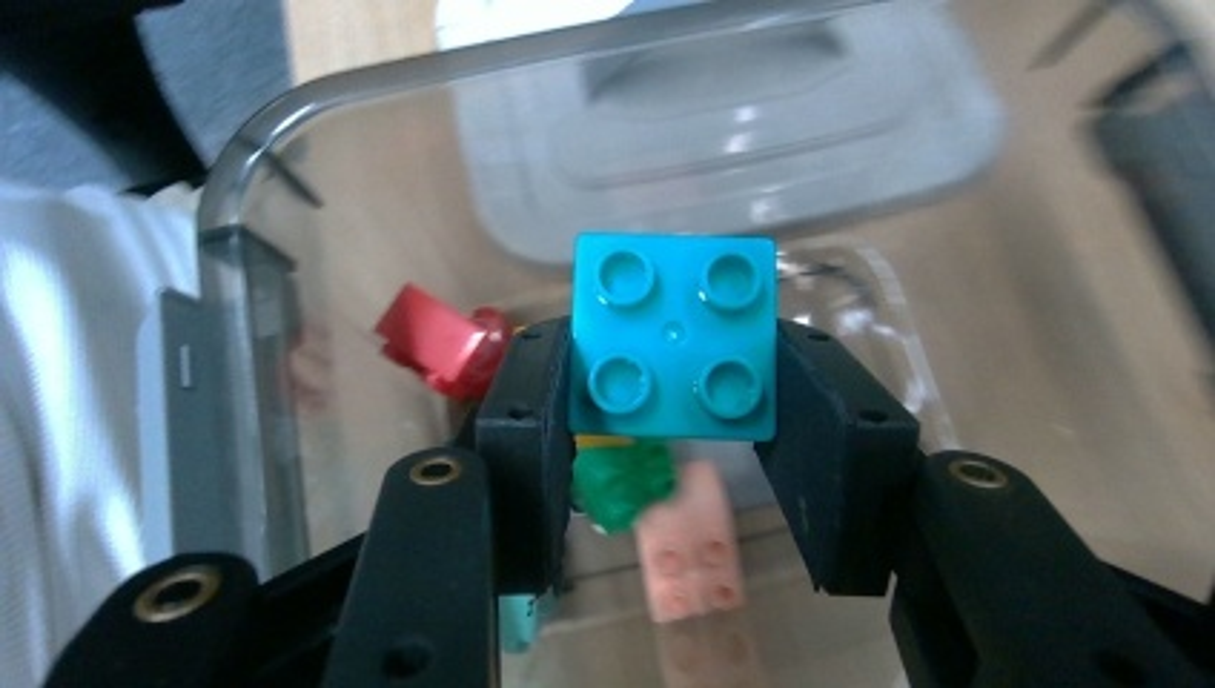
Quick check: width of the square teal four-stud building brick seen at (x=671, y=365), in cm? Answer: About 3.3 cm
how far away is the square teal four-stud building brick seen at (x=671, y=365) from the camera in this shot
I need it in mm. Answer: About 101 mm
